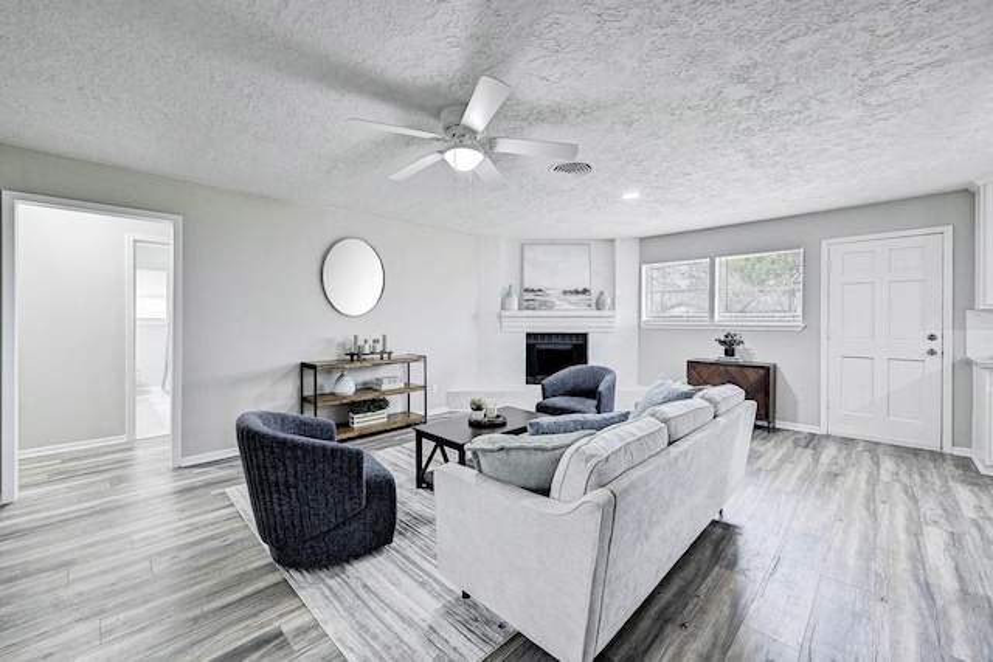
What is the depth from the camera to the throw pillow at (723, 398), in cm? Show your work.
Edge pixels: (695, 396), (745, 393)
Real size across the view: about 29.1 cm
Size in the image = sqrt((745 - 695)^2 + (396 - 393)^2) = 50 px
Focal length: about 420 px
Depth = focal length * real size / size in the image = 420 * 29.1 / 50 = 244.4 cm
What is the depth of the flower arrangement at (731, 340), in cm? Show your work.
Edge pixels: (714, 339), (744, 340)
Real size across the view: about 34.2 cm
Size in the image = sqrt((744 - 714)^2 + (340 - 339)^2) = 30 px
Depth = focal length * real size / size in the image = 420 * 34.2 / 30 = 478.8 cm
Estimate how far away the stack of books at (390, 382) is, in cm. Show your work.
Edge pixels: (372, 385), (404, 382)
Real size across the view: about 34.9 cm
Size in the image = sqrt((404 - 372)^2 + (385 - 382)^2) = 32 px
Depth = focal length * real size / size in the image = 420 * 34.9 / 32 = 458.1 cm
